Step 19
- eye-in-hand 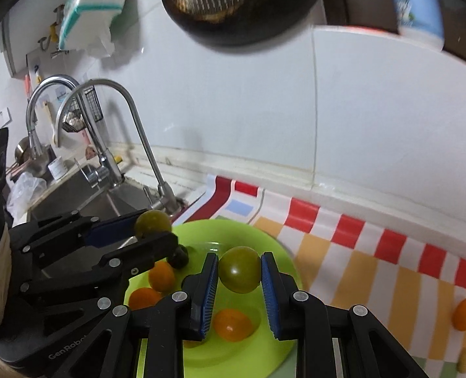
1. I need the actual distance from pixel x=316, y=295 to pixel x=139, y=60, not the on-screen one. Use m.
0.489 metres
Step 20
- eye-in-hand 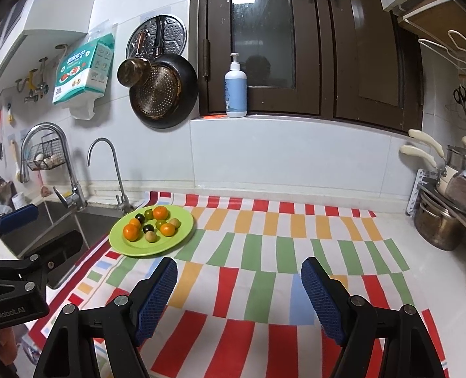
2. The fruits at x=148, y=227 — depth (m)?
0.447 metres
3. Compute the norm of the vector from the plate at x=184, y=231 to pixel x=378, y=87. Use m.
0.707 metres
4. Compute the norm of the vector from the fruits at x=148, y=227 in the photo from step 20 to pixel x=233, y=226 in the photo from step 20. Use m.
0.209 metres
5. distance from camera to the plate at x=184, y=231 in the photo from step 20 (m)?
0.448 metres
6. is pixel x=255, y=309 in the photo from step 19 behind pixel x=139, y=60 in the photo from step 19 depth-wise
no
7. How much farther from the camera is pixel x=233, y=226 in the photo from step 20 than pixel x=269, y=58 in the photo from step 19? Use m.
0.294 metres
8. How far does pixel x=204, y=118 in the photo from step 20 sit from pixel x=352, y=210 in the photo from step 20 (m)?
0.508 metres
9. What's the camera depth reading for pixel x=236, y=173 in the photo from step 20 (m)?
0.587 metres
